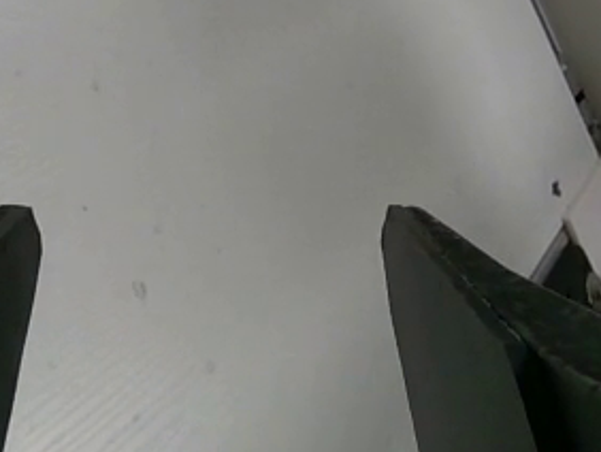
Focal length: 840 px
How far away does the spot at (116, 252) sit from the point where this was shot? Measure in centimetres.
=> 32 centimetres.
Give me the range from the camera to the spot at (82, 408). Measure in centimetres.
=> 30 centimetres.
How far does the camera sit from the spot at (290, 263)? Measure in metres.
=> 0.40 metres.
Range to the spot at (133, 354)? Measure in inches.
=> 13 inches.
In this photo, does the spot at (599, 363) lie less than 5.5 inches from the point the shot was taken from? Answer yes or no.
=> Yes.
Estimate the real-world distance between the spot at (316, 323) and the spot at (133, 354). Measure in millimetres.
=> 109 millimetres.
